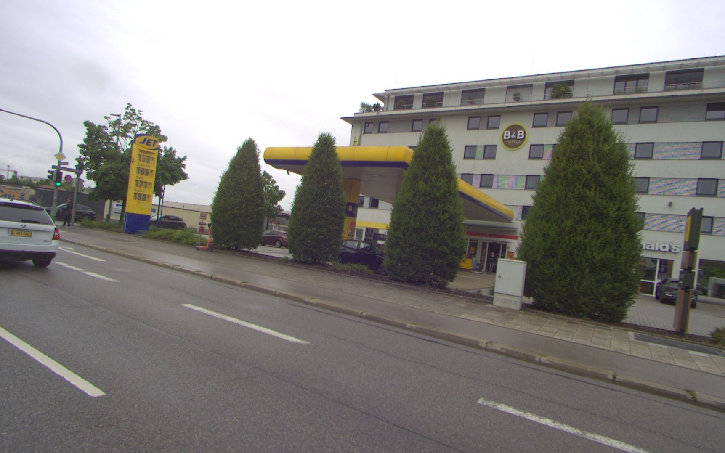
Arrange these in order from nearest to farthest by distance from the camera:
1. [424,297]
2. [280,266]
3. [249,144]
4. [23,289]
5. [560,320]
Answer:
[23,289] → [560,320] → [424,297] → [280,266] → [249,144]

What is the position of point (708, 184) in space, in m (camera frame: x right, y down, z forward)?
(27.85, -3.24, 34.16)

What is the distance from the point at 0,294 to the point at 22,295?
271 millimetres

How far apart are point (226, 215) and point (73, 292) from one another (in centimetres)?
1228

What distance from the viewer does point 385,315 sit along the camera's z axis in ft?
30.0

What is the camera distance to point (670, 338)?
10201 mm

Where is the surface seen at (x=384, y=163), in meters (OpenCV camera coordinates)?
(0.97, -2.67, 18.68)

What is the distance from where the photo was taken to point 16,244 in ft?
25.9

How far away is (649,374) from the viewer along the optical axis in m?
6.95

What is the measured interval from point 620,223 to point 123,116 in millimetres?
30230

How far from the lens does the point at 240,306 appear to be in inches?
328

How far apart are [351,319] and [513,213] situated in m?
29.7

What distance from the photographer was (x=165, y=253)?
53.9 feet

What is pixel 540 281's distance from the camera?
39.8 ft

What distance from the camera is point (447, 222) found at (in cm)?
1435

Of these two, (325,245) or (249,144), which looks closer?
(325,245)

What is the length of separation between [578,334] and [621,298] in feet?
9.67

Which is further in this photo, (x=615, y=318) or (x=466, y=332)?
(x=615, y=318)

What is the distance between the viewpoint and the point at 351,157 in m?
19.6

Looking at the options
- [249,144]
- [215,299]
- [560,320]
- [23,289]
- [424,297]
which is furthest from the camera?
[249,144]

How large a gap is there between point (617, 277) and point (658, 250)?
26.5m

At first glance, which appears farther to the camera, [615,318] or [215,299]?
[615,318]

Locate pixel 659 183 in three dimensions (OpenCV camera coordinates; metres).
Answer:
(23.16, -3.21, 33.01)
